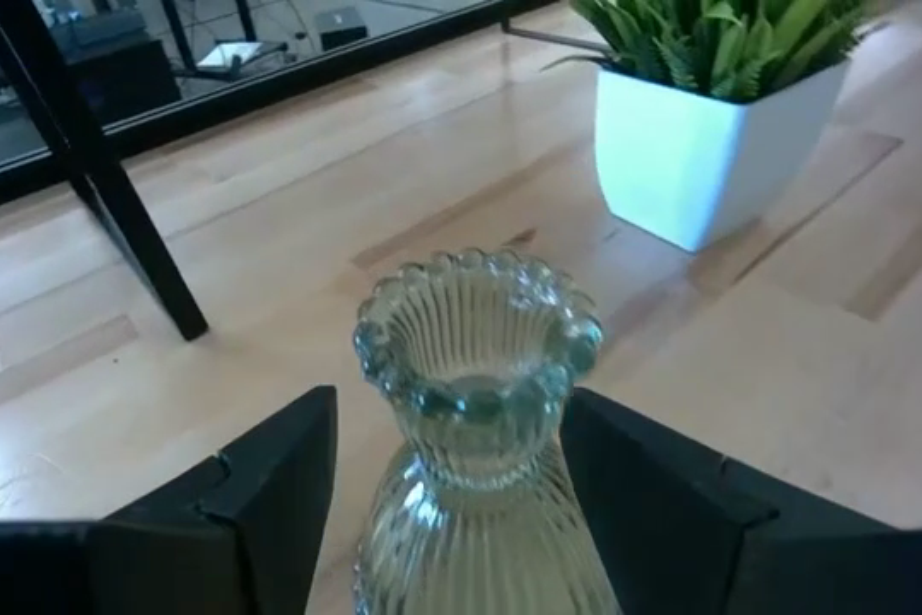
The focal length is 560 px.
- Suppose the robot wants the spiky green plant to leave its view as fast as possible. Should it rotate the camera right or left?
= left
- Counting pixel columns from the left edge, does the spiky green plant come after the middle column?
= yes
